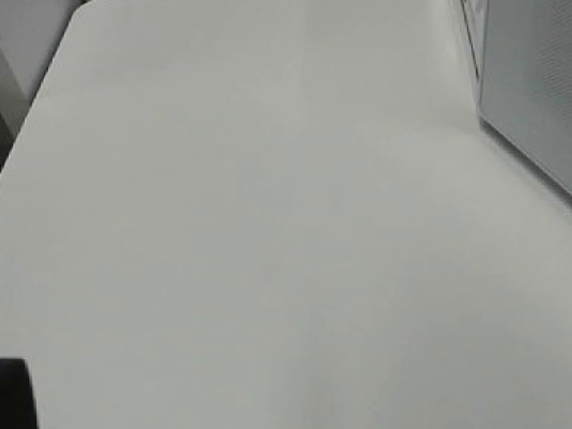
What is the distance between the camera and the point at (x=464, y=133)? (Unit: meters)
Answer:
approximately 0.52 meters
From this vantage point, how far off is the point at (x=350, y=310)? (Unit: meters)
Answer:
approximately 0.43 meters
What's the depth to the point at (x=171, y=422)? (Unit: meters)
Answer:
approximately 0.40 meters
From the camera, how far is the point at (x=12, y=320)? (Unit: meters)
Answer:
approximately 0.46 meters
